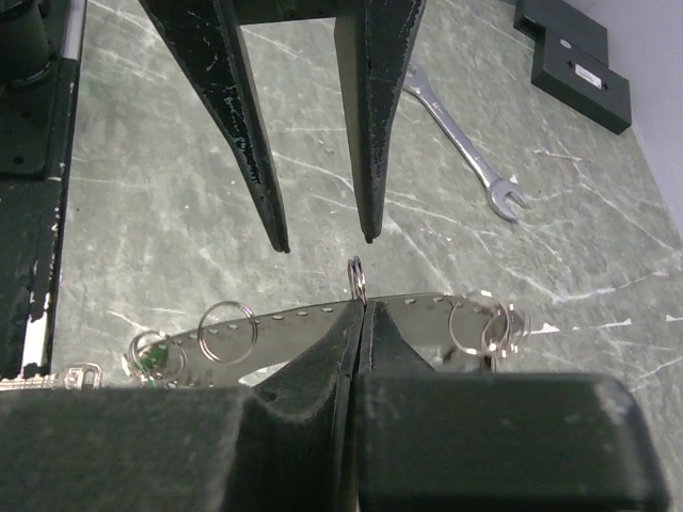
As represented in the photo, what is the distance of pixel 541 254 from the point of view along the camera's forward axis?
1.604 feet

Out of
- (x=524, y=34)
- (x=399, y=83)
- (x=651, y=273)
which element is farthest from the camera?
(x=524, y=34)

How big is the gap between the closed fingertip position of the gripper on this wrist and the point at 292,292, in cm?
23.6

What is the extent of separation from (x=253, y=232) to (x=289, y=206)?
0.136 feet

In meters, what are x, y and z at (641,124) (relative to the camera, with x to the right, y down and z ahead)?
(0.452, -0.199, 0.652)

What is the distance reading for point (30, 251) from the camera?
332mm

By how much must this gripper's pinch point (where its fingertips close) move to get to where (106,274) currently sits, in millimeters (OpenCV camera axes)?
(-174, -5, 193)

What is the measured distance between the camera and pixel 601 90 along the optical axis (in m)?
0.625

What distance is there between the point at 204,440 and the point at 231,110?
103 mm

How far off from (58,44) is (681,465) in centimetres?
69.4

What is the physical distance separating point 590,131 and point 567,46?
0.135 metres

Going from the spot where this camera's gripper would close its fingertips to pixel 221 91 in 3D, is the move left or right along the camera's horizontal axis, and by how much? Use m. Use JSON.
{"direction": "left", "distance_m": 0.039}

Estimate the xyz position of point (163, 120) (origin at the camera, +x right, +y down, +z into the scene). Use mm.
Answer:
(-150, -116, 408)

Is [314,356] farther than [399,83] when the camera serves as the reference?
No

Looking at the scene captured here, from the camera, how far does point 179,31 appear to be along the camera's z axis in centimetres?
11.0

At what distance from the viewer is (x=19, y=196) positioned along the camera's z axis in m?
0.343

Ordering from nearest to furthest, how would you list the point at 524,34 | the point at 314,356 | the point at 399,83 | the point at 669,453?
1. the point at 314,356
2. the point at 399,83
3. the point at 669,453
4. the point at 524,34

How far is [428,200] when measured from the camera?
467 mm

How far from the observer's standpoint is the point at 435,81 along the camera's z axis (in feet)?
1.793

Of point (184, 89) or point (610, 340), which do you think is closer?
point (184, 89)

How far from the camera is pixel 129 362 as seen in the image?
0.319 meters

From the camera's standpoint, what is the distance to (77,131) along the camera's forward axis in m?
0.379

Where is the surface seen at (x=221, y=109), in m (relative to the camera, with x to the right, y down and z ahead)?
(-0.030, -0.038, 0.121)

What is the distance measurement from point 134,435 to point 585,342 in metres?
0.509

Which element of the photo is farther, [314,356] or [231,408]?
[314,356]

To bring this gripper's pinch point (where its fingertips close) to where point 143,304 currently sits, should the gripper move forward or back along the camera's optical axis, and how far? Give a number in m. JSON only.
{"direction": "forward", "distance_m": 0.193}

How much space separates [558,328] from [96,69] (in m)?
0.488
